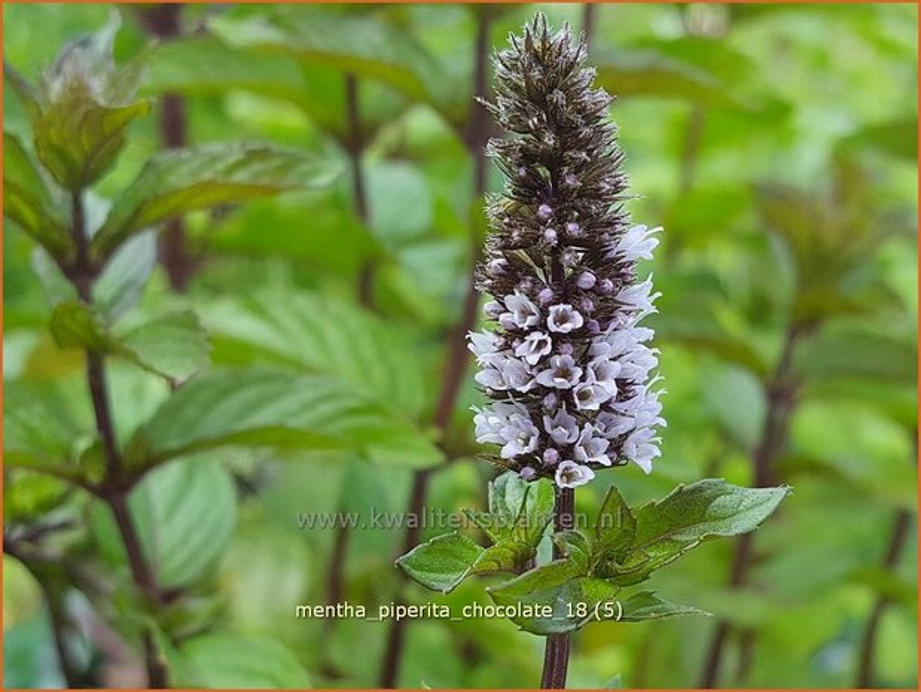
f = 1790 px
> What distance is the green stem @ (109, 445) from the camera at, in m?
0.208 meters
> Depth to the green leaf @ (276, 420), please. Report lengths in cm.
21.0 centimeters
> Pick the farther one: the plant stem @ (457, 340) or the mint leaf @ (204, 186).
The plant stem
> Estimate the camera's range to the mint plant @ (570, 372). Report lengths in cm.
15.7 centimeters
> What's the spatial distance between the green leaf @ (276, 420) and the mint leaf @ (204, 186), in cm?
2.9 centimeters
